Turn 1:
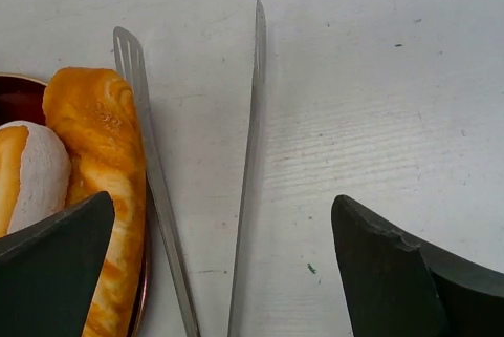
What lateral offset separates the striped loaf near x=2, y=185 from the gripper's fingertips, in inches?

left 5.1 in

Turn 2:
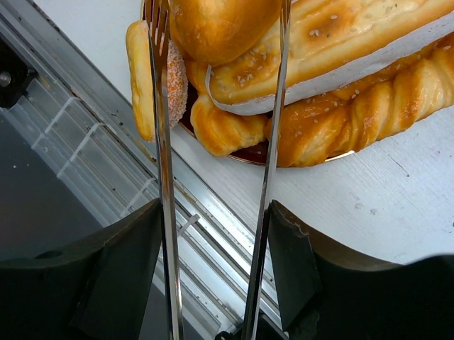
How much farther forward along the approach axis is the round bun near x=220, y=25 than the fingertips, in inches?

4.4 in

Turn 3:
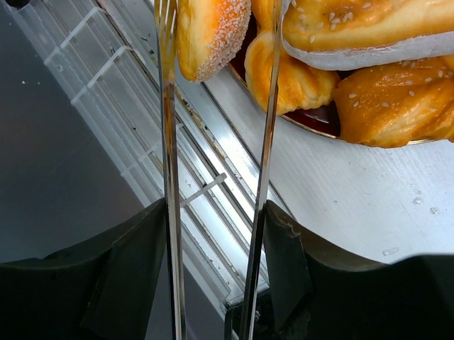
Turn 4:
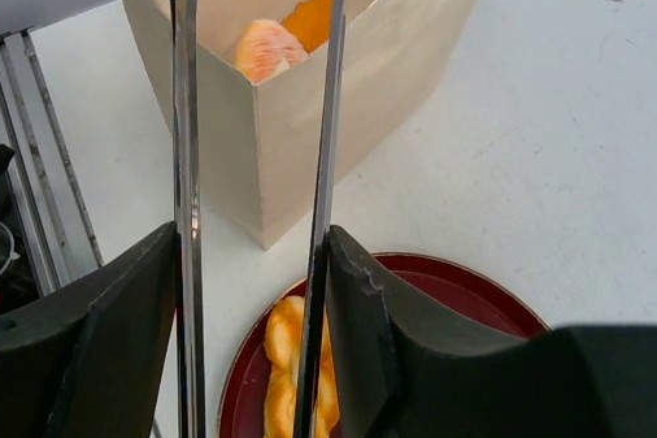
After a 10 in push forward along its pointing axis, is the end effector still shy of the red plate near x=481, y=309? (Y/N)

N

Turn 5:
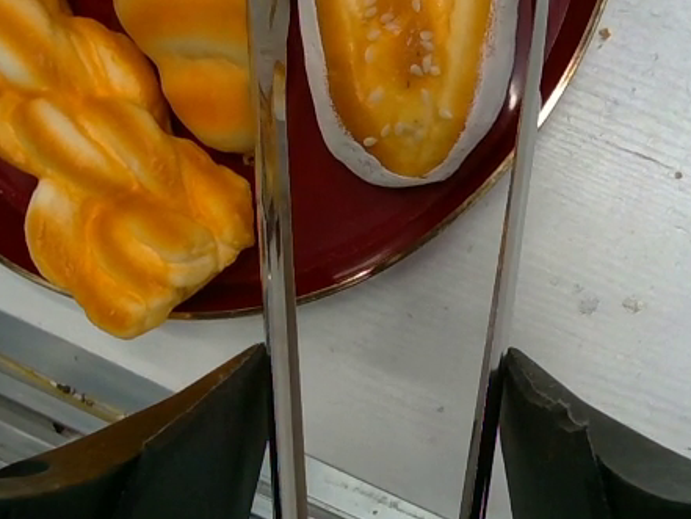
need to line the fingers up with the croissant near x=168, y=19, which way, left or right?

left

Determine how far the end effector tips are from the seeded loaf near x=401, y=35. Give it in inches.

3.8 in

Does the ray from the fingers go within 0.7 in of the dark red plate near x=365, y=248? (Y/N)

N

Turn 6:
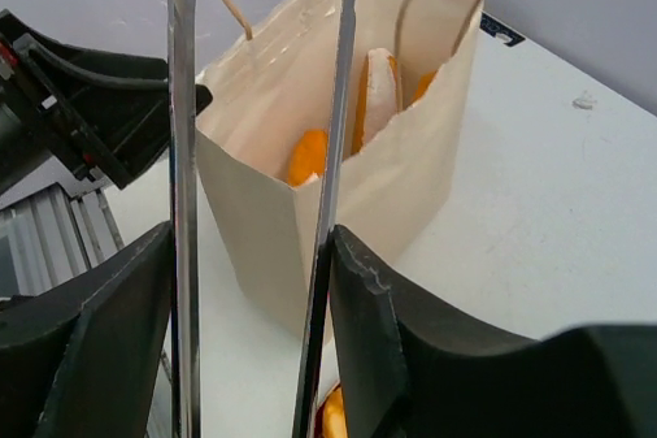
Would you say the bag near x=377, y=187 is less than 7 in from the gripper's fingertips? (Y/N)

N

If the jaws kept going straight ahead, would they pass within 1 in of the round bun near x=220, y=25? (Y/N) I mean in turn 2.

N

